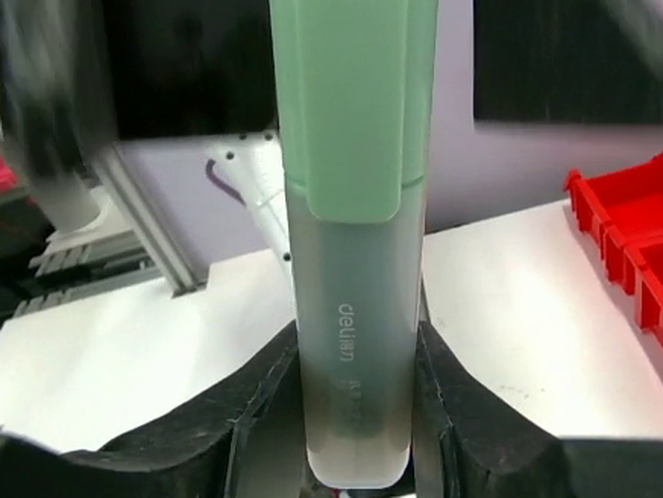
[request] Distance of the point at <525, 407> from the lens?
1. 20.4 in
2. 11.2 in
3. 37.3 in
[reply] 1
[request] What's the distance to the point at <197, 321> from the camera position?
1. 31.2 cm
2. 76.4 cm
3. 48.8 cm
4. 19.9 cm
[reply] 2
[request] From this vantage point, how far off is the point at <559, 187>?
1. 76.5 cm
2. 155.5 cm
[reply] 1
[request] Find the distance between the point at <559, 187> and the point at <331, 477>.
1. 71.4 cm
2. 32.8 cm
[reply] 1
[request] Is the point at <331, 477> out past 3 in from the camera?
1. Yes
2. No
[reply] 1
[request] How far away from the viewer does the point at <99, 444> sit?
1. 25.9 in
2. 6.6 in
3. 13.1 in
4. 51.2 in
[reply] 1
